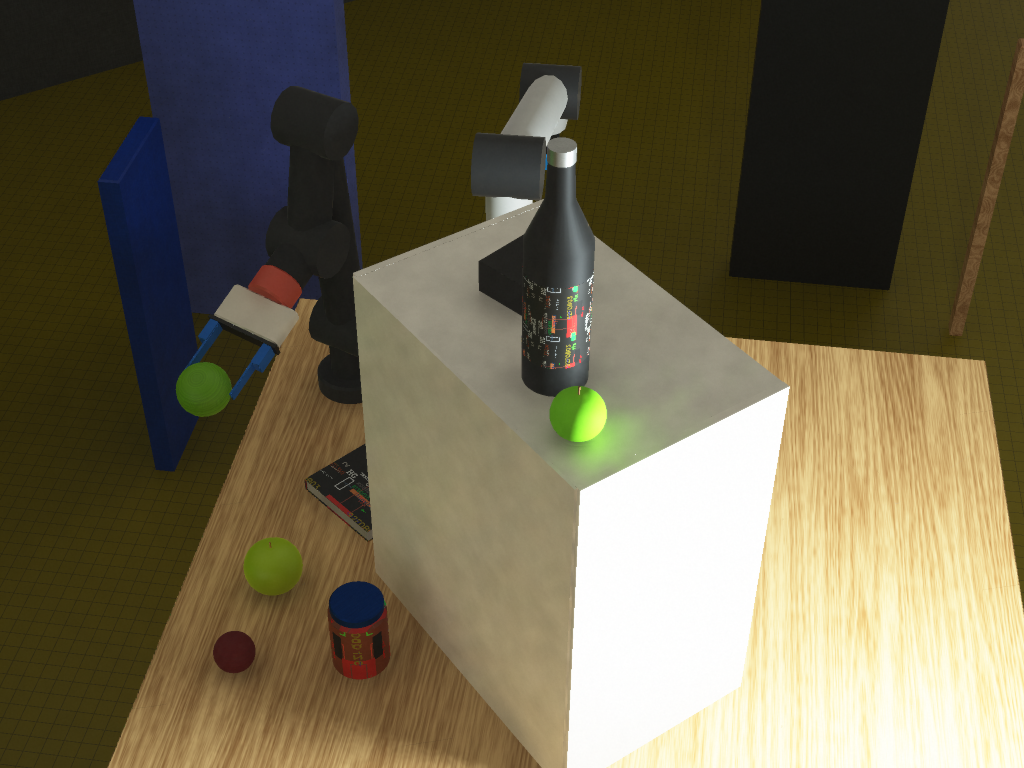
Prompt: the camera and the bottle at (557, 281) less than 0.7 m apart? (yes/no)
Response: no

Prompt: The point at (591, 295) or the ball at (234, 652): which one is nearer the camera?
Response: point at (591, 295)

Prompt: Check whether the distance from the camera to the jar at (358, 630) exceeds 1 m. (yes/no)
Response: yes

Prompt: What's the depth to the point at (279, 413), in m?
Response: 2.46

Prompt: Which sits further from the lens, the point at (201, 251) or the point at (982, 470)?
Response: point at (201, 251)

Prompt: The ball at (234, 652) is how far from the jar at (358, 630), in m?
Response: 0.18

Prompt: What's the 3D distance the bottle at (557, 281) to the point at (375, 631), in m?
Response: 0.64

